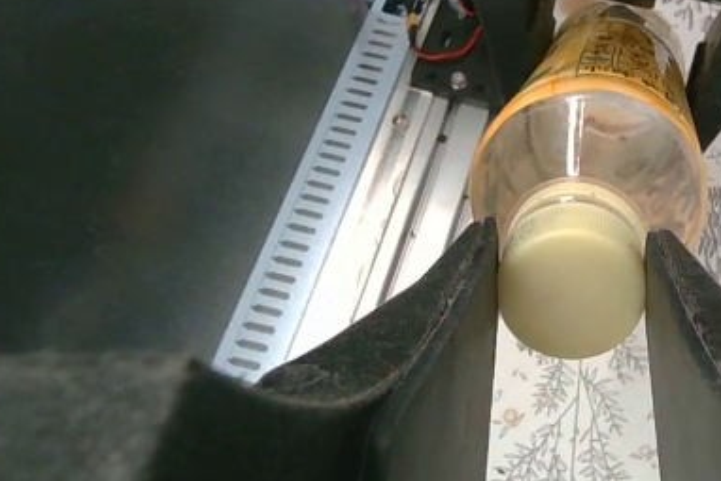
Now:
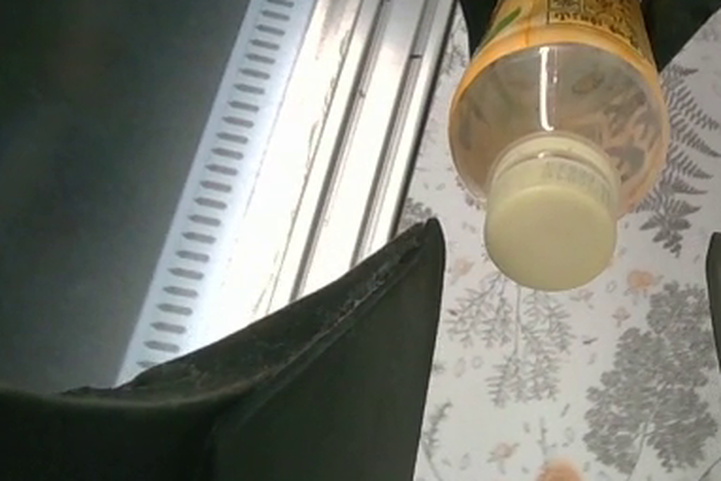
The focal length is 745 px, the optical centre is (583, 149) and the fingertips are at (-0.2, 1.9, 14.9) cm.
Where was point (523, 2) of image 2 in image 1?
[555, 63]
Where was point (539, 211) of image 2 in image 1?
[562, 256]
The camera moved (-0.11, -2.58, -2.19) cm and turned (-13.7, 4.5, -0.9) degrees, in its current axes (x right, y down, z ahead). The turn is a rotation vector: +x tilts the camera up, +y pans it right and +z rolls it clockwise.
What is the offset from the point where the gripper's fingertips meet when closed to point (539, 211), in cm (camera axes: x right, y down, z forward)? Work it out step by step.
Same point in image 1: (562, 256)
Lens distortion: small
With the camera's turn undone = (562, 256) rotated by (13.7, -4.5, 0.9) degrees = (503, 76)
Parallax in y = 76 - 211 = -135 px
Pixels from centre = 76 - 149 = -73 px
Depth = (focal length * move down - pixels from centre * move ahead) / parallax = (745 * (-2.58) - (-73) * (-2.19)) / (-135) = (-1922.1 - 159.87) / (-135) = -2081.97 / (-135) = 15.4 cm
Right of the camera = (x - centre x) * depth / focal length = (539 - 583) * 15.4 / 745 = -0.9 cm
Down from the camera = (y - centre y) * depth / focal length = (211 - 149) * 15.4 / 745 = 1.3 cm
Offset = (right, down, depth) - fingertips = (-0.9, 1.3, 15.4) - (-0.2, 1.9, 14.9) = (-0.7, -0.6, 0.5) cm
Between the fingers? maybe
